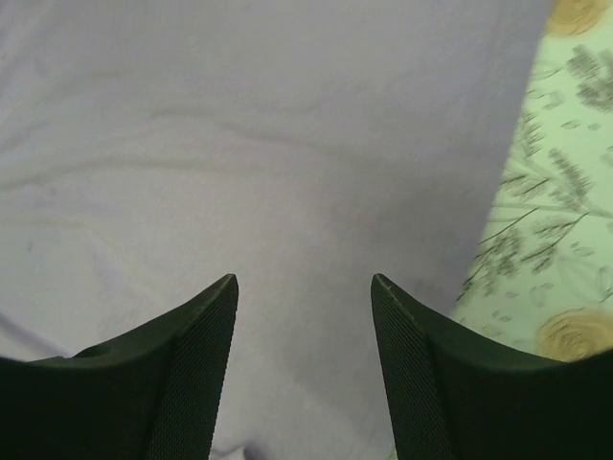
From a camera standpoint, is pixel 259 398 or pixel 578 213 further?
pixel 259 398

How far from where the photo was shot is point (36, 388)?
0.142 feet

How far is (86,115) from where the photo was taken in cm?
28.8

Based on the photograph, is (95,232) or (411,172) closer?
(411,172)

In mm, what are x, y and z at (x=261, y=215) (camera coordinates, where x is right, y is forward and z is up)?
(-28, 235, 12)

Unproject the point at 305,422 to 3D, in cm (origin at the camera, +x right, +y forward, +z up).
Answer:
(-0.1, 23.0, -11.6)

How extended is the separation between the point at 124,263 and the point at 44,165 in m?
0.116

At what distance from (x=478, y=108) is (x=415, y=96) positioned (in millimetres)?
32

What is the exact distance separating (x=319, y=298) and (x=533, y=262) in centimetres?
11.3

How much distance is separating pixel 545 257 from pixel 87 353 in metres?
0.190

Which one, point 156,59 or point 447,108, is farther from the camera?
point 156,59

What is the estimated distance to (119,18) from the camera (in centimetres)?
27.2

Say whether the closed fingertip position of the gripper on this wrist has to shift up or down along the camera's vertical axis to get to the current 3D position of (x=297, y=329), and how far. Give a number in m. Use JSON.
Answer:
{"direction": "down", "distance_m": 0.039}

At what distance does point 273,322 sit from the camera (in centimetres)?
23.6

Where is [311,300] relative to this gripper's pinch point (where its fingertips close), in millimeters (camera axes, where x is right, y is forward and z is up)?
(4, 76, -20)

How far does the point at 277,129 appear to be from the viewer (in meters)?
0.228

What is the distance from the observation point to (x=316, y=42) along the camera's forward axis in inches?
8.53

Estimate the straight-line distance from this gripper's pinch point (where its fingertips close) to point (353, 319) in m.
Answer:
0.079

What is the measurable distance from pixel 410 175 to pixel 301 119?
0.072 m

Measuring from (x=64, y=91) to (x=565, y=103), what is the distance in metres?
0.341

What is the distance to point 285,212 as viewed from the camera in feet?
0.751

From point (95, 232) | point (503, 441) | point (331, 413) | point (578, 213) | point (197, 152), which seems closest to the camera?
point (503, 441)

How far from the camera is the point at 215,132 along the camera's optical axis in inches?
9.66

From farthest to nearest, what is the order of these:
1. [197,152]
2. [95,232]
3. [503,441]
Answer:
[95,232], [197,152], [503,441]

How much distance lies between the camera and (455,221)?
19.3 cm

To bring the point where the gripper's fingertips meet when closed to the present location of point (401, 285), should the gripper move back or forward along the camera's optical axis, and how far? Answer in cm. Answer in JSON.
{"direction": "forward", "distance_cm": 5.6}

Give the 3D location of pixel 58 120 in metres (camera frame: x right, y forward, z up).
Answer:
(-0.200, 0.300, 0.092)
